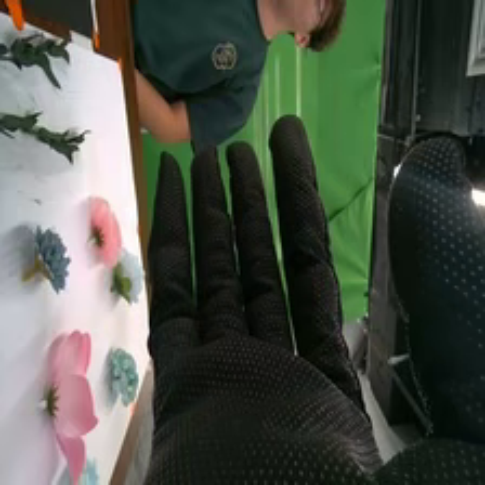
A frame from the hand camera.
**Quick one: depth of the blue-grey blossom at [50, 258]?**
193 millimeters

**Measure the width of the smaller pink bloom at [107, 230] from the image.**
32 millimeters

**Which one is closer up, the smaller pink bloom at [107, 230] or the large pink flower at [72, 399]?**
the large pink flower

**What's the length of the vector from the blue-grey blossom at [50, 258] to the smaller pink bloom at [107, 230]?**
89 millimeters

